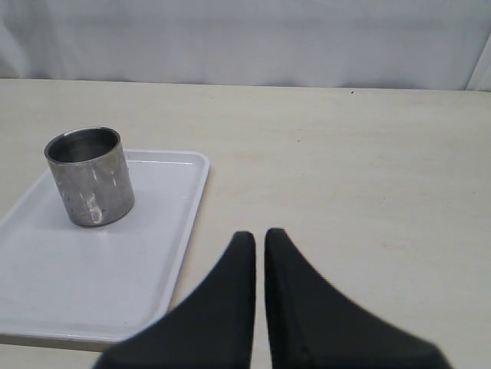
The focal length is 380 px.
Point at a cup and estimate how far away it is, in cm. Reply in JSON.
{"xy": [101, 159], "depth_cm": 36.4}
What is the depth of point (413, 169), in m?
0.477
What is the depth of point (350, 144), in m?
0.528
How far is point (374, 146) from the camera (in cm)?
52.4
